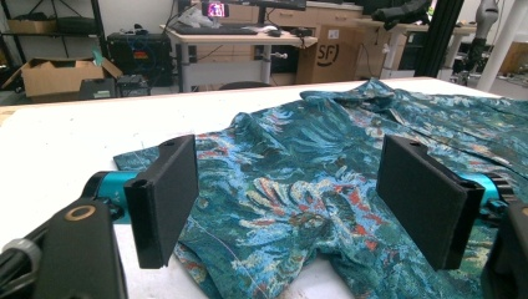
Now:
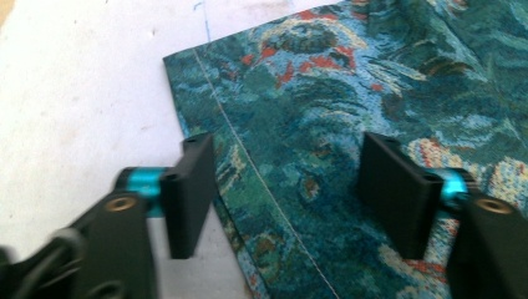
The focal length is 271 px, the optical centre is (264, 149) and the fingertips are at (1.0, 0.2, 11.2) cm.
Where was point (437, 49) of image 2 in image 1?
[267, 144]
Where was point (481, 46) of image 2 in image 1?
[286, 142]
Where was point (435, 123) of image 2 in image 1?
[267, 172]
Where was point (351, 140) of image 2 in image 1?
[225, 182]
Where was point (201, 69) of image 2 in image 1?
[138, 160]
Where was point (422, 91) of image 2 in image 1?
[262, 162]
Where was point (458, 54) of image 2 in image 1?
[276, 145]
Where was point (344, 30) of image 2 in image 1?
[222, 141]
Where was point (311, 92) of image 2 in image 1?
[204, 165]
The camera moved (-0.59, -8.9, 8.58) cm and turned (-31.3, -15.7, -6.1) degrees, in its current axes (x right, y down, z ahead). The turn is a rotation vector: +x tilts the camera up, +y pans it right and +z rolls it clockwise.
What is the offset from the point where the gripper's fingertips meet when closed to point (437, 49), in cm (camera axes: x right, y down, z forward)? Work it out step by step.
In image 1: (267, 144)
Lens distortion: small
Without the rotation = (267, 144) rotated by (31.3, 15.7, 6.1) degrees = (363, -23)
Disparity in x = 363 - 437 = -74 px
Pixels from centre = 363 - 264 = 99 px
Depth = (focal length · move right - pixels from centre · move ahead) / disparity = (271 · (-0.59) - 99 · 8.58) / (-74) = (-159.89 - 849.42) / (-74) = -1009.31 / (-74) = 13.6 cm
Right of the camera = (x - centre x) · depth / focal length = (437 - 264) · 13.6 / 271 = 8.7 cm
Down from the camera = (y - centre y) · depth / focal length = (49 - 149) · 13.6 / 271 = -5.0 cm
From the fingertips = (right, down, depth) - fingertips = (8.7, -5.0, 13.6) - (1.0, 0.2, 11.2) = (7.7, -5.2, 2.4) cm
Between the fingers? no
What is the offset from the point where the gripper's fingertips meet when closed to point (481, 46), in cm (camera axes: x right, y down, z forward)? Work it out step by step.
In image 1: (286, 142)
Lens distortion: small
Without the rotation = (286, 142) rotated by (31.3, 15.7, 6.1) degrees = (389, -25)
Disparity in x = 389 - 481 = -92 px
Pixels from centre = 389 - 264 = 125 px
Depth = (focal length · move right - pixels from centre · move ahead) / disparity = (271 · (-0.59) - 125 · 8.58) / (-92) = (-159.89 - 1072.5) / (-92) = -1232.39 / (-92) = 13.4 cm
Right of the camera ≈ 10.9 cm
Down from the camera ≈ -5.1 cm
From the fingertips = (right, down, depth) - fingertips = (10.9, -5.1, 13.4) - (1.0, 0.2, 11.2) = (9.9, -5.3, 2.2) cm
Between the fingers? no
